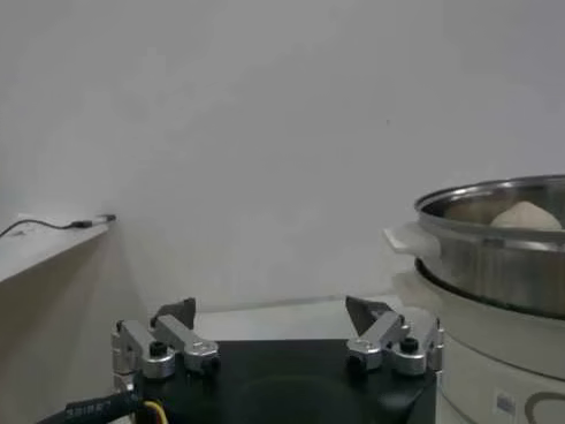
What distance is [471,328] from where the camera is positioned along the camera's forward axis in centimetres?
37.5

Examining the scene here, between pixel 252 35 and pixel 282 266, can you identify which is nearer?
pixel 252 35

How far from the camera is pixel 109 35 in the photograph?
2.206 feet

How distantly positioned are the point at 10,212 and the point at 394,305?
77.6 centimetres

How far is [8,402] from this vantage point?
794 millimetres

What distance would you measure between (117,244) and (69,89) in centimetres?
31.3

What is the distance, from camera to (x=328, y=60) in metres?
0.676

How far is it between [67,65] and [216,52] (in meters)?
0.288

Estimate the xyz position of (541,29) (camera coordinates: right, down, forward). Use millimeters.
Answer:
(429, -303, 663)

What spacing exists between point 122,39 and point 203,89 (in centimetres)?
17.5

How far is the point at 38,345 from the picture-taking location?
2.532 ft

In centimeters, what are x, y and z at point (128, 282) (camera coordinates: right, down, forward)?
(-31.6, 14.5, 74.8)

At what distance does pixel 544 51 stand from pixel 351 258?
0.478m

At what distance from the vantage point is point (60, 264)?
74.2 centimetres

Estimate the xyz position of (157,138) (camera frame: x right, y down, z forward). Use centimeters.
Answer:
(-23.9, -13.8, 70.2)

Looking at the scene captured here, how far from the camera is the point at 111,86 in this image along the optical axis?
68.8 cm

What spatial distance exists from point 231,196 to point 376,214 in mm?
274

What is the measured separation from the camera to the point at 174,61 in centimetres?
67.9

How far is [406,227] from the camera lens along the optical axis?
45.5 cm
